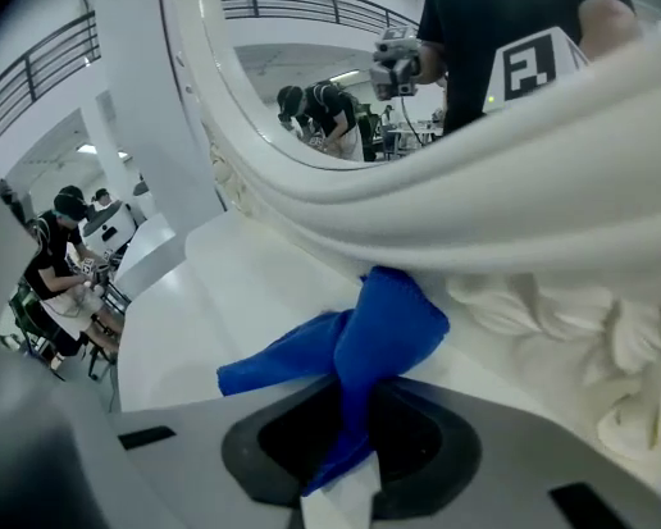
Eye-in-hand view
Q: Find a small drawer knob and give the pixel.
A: not in the image
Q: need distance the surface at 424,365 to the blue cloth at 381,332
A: 2.1 in
